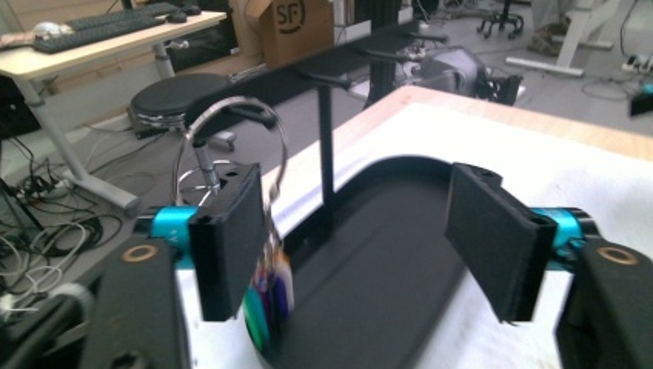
checking depth order, pixel (555, 295) or pixel (156, 172) nearer the camera? Tell me briefly. -> Closer: pixel (555, 295)
Based on this photo, what's the distance between pixel (436, 19) and pixel (555, 295)? Tell me briefly. -> Estimated: 3.99 m.
Length of the straight line joining pixel (626, 26) and pixel (131, 123)? Tell me briefly. -> Best guess: 3.66 m.
What distance separates pixel (532, 129) from the camera? Tell me briefly. -> I'd estimate 0.53 m.
What is the true 3D distance from pixel (519, 42) to pixel (156, 172)? Tell me briefly. -> The distance is about 2.98 m.
Which is further off, pixel (626, 26) or pixel (436, 19)? Tell me briefly. -> The more distant is pixel (436, 19).
What's the depth to pixel (519, 42)? Tell me briefly. -> 2.82 m from the camera.
